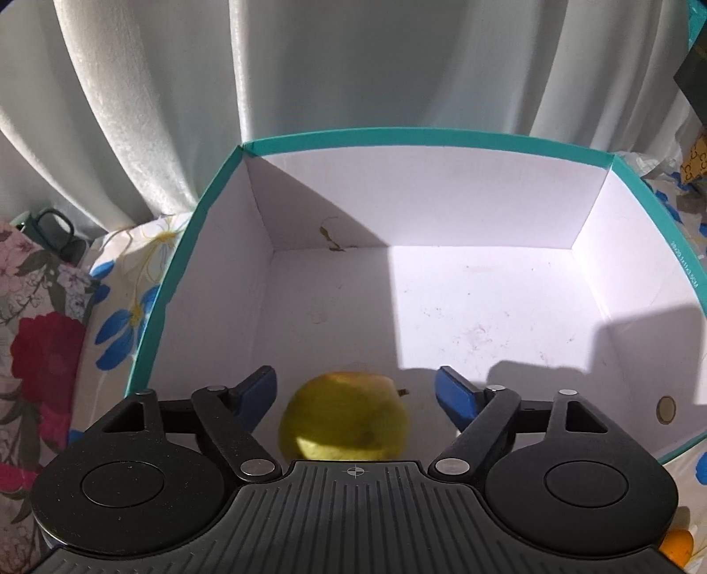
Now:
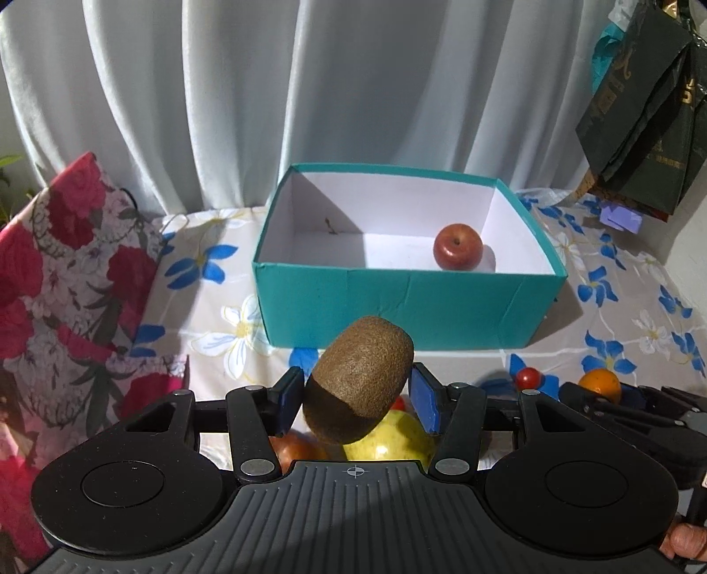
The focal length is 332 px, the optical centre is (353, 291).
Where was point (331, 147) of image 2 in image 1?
[324, 99]
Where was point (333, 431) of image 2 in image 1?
moved
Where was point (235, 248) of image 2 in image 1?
hidden
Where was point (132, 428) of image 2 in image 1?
on the gripper
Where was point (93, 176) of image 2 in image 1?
out of view
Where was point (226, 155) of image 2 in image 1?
[153, 140]
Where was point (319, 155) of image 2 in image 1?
[305, 115]
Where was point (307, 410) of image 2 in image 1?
on the gripper
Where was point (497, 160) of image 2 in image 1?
[574, 117]
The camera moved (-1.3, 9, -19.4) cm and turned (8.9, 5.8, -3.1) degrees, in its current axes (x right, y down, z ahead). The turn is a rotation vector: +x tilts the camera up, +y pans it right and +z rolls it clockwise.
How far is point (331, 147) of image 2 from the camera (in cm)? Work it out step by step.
Match in image 1: (324, 99)
Lens distortion: too large to triangulate
Estimated depth ~ 48.6 cm
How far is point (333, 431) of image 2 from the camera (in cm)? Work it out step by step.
Match in image 1: it moved, so can't triangulate
Estimated depth ~ 13.0 cm
